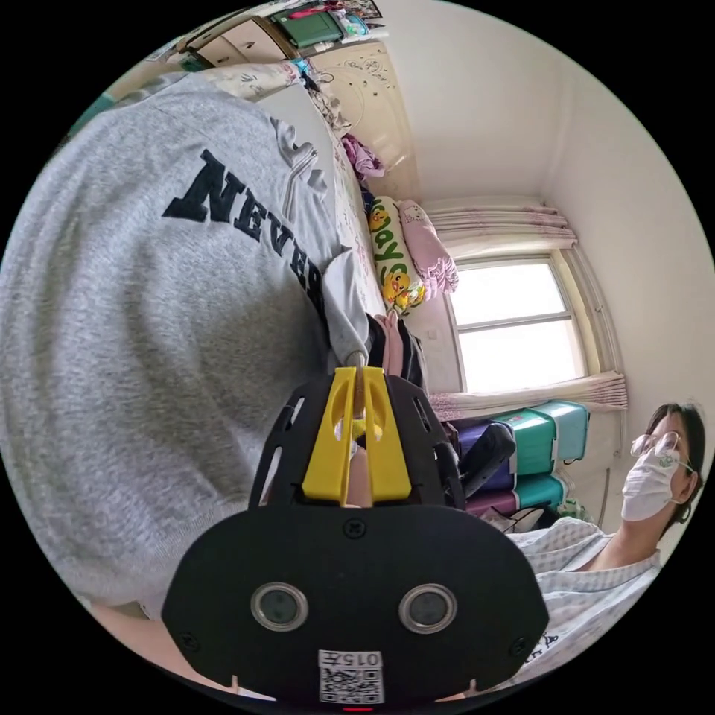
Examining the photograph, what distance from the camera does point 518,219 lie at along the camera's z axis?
62.25 inches

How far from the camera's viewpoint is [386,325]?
786 mm

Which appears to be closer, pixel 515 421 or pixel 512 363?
pixel 515 421

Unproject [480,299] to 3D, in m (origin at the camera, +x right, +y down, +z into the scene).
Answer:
(1.329, -0.717, 2.018)

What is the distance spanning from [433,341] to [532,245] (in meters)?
1.684

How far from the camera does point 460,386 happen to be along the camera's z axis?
1.802 metres

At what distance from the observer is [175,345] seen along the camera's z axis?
0.121 metres

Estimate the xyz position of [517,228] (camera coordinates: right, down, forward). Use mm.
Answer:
(1744, -1507, 1612)

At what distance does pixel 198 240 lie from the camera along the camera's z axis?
143 mm

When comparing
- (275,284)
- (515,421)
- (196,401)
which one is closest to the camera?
(196,401)

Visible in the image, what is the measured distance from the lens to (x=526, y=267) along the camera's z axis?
6.105 feet

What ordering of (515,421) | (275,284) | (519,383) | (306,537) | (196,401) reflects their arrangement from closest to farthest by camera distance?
(306,537), (196,401), (275,284), (515,421), (519,383)

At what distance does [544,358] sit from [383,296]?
1.887 meters

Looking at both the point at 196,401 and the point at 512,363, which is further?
the point at 512,363

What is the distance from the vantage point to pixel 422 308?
77.29 inches

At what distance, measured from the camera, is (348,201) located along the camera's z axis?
96.4 cm

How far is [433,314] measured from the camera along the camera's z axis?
1.941 m

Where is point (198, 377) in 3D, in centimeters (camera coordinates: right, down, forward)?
(-13.0, 1.0, 14.0)

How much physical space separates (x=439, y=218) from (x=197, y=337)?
2.540 meters

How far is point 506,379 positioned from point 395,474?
2.335 meters

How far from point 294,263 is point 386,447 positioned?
1.124 feet

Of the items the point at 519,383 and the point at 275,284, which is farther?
the point at 519,383

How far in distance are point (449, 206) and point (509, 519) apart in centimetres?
285.2
